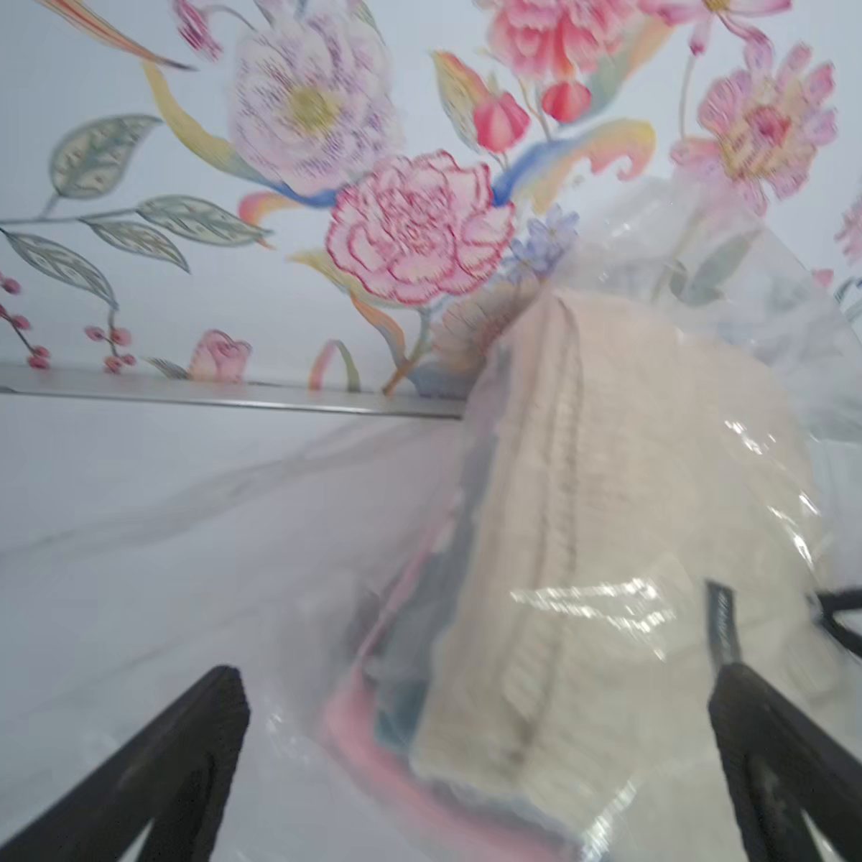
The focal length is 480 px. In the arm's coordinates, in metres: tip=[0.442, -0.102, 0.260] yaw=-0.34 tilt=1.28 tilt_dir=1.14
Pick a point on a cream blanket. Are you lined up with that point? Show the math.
Cream blanket: pixel (620, 484)
Where the gripper would land if lowered straight down: (350, 853)
Offset right in the picture ≈ 0.094 m
Offset up in the picture ≈ 0.121 m
Picture right, in the arm's axes = (cos(yaw), sin(yaw)) = (cos(-0.34), sin(-0.34)) = (0.943, -0.333)
Picture up, in the arm's axes = (-sin(yaw), cos(yaw)) = (0.333, 0.943)
Move = offset right × picture right + offset up × picture up = 0.094 × (0.943, -0.333) + 0.121 × (0.333, 0.943) = (0.129, 0.083) m
Target = tip + move = (0.442, -0.102) + (0.129, 0.083) = (0.571, -0.019) m
Distance to move = √(0.129² + 0.083²) = 0.153 m
Lined up (within 0.02 m)? 0.153 ≥ 0.02, so no
